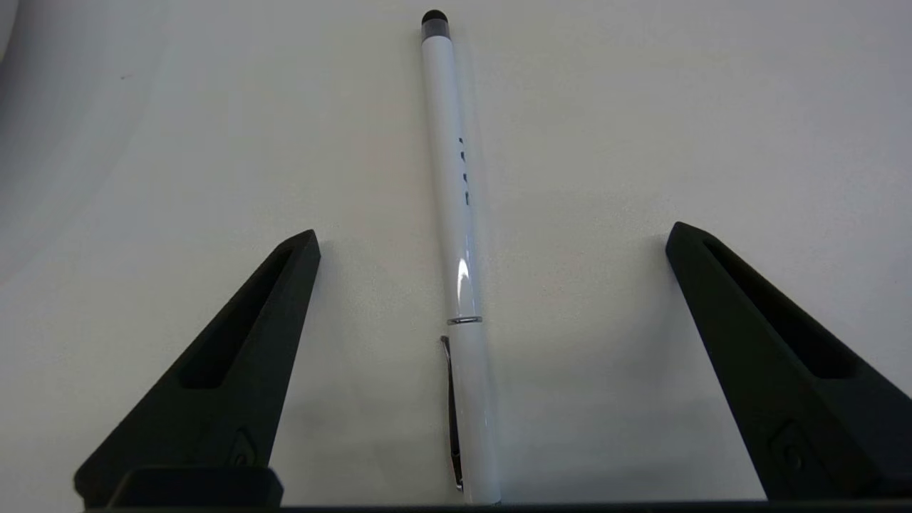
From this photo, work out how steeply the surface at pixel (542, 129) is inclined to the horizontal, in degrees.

0

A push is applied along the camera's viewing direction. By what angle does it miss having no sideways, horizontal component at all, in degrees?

11

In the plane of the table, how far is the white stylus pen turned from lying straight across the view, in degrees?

85

